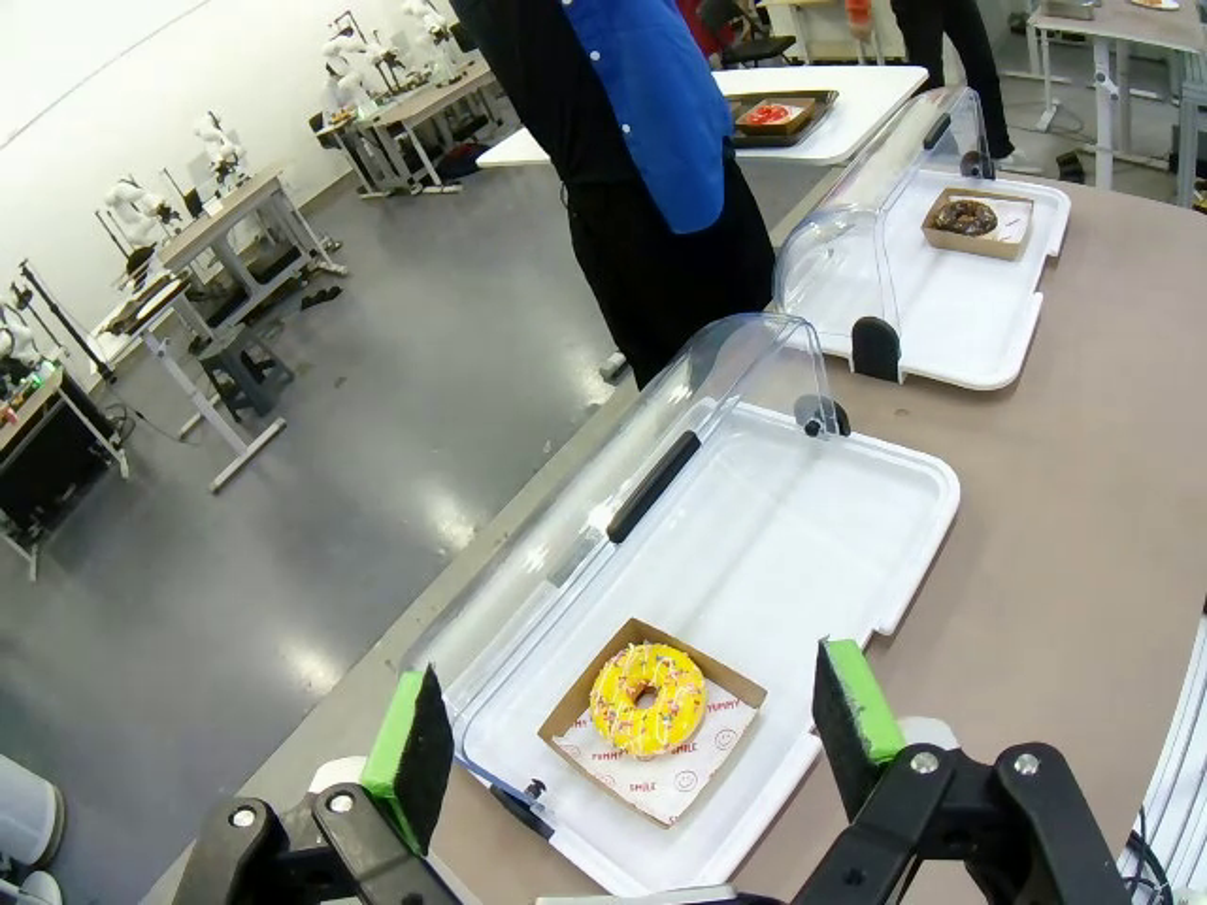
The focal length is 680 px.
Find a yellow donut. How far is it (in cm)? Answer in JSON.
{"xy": [651, 730], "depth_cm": 49.8}
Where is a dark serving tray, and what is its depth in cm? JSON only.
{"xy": [823, 108], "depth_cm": 126.2}
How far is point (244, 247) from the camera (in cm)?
498.4
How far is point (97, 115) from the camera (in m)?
3.62
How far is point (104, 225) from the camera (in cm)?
387.2
